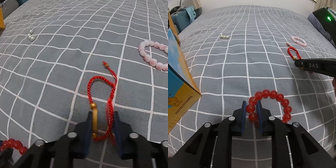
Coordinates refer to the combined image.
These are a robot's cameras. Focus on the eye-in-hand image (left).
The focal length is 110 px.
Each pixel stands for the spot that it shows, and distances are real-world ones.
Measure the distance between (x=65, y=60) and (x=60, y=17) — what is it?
0.638ft

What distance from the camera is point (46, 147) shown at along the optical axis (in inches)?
2.65

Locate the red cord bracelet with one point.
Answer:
(101, 93)

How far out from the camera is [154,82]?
12.6 centimetres

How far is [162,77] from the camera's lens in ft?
0.416

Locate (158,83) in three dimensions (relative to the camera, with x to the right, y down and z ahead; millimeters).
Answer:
(102, -2, 124)

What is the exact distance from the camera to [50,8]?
348 millimetres

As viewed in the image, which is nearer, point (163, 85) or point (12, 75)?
point (163, 85)

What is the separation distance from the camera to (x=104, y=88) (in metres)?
0.134

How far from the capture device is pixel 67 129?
118mm

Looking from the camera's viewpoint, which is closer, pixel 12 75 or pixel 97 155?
pixel 97 155

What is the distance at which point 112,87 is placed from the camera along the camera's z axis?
0.434 feet

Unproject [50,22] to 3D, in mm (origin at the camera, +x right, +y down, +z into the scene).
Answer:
(-104, -175, 263)

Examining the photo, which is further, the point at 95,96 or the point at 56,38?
the point at 56,38

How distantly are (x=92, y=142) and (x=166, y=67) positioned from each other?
6.01 inches

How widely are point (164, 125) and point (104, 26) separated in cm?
22.1

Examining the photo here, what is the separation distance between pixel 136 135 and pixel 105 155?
5.3 centimetres

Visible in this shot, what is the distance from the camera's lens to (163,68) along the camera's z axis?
0.434ft
